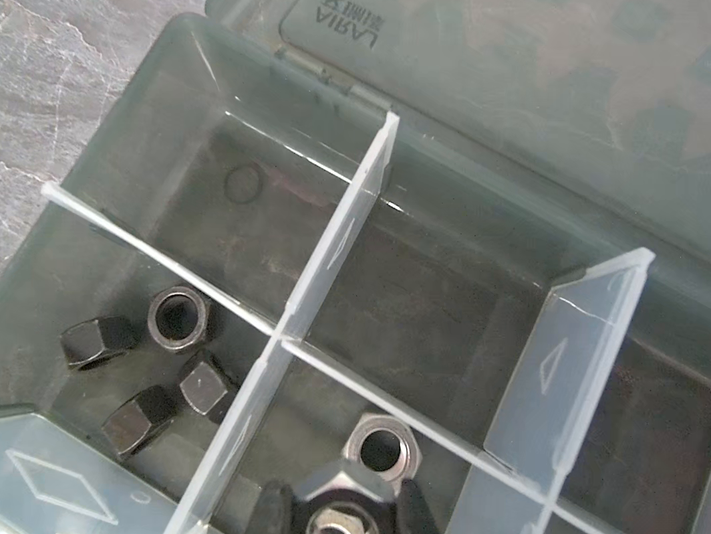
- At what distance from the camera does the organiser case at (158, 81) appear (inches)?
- about 5.4 inches
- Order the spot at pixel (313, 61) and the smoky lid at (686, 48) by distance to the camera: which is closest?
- the spot at pixel (313, 61)
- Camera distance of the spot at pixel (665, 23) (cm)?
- about 19.0 centimetres
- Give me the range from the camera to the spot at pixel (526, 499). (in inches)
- about 4.4 inches
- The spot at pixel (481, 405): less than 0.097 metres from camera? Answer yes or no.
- no
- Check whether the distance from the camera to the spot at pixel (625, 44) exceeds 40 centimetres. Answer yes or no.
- no
